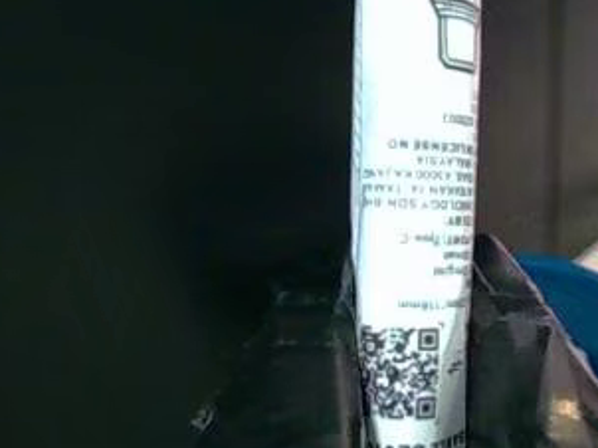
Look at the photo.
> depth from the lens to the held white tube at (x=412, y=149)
7.4 cm.
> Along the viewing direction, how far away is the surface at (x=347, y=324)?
7.7 cm.
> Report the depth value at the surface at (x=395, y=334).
7.6 cm.
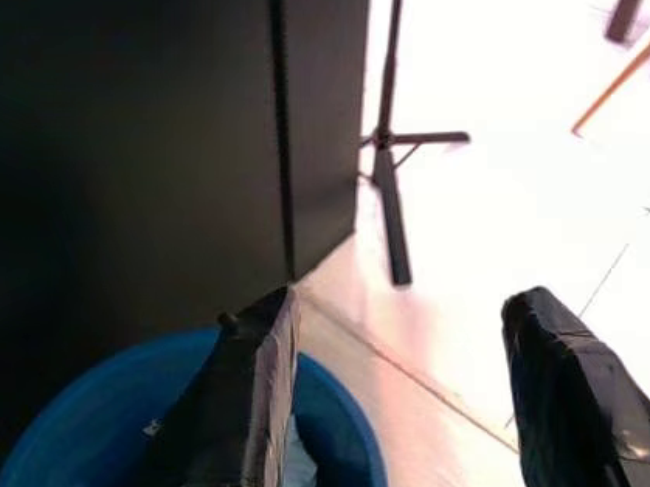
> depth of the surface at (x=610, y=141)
110.4 cm.
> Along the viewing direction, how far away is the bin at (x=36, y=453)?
47.4 cm.
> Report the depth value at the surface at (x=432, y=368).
82.7 cm.
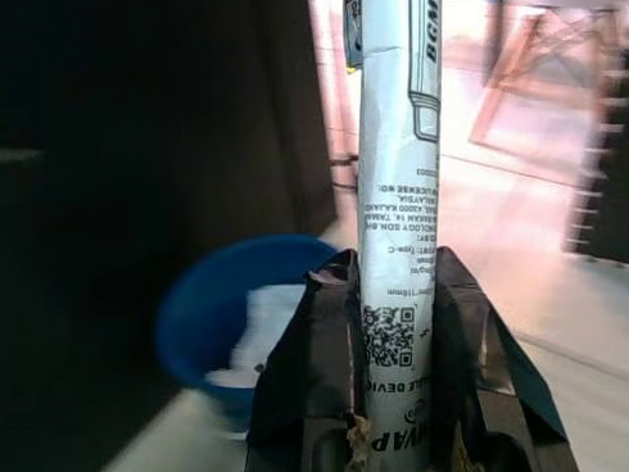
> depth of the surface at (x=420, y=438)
7.8 cm.
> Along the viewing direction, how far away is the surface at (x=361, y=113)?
8.5 cm.
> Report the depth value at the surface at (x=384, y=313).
8.1 cm.
